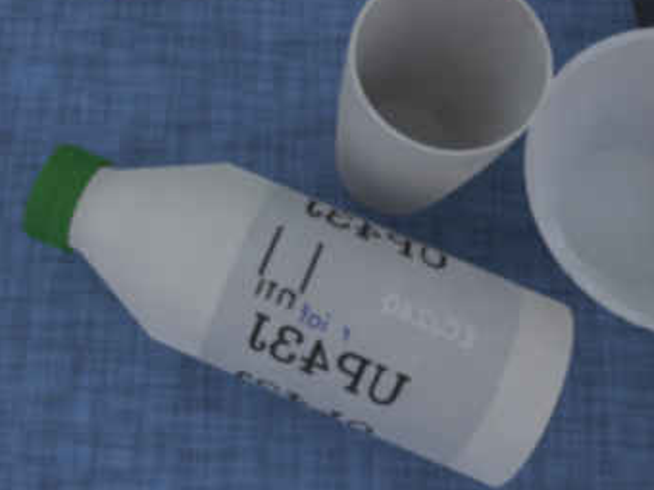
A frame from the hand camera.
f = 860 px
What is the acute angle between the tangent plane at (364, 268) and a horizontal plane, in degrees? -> 19 degrees.
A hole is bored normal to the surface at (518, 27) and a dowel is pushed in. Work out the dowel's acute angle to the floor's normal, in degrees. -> 89 degrees.
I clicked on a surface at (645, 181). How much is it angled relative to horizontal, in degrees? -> 0 degrees.
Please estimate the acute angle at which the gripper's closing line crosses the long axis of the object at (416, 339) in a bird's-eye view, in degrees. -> 24 degrees.
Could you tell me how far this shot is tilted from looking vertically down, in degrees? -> 14 degrees.
